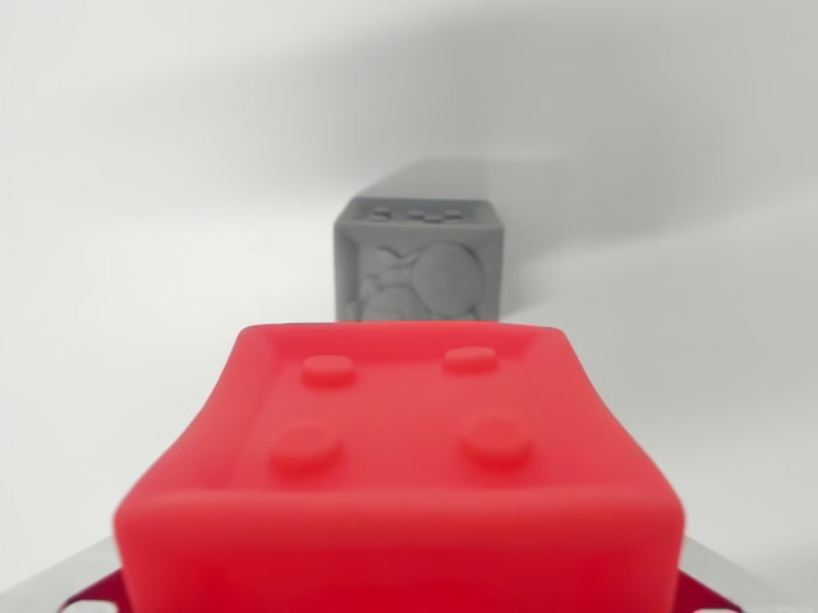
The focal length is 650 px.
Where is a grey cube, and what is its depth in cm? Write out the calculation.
Pixel: (416, 258)
Opposite edges: (335, 258), (501, 258)
Size in the image = 501 − 335 = 166 px
Physical size ≈ 5.3 cm
Depth = focal length × physical size ÷ size in the image = 650 × 5.3 ÷ 166 = 20.8 cm
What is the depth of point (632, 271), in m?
0.257
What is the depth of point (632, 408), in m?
0.274
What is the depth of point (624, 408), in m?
0.274
